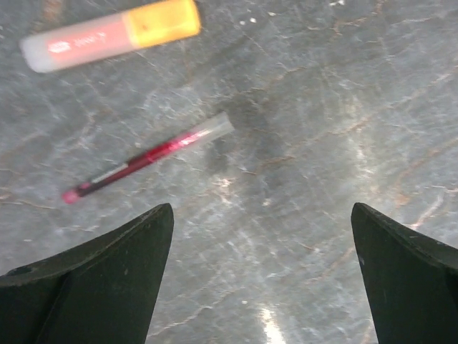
1. The gripper needs to line up with the orange highlighter at (111, 34); what side-to-side move does that take?
left 3.8 in
2. Is the red pen at (147, 157) left or right of the gripper, and by how much?
left 3.4 in
3. How far forward, along the gripper's axis, is the red pen at (147, 157) from the tips of the jaws?
3.0 in
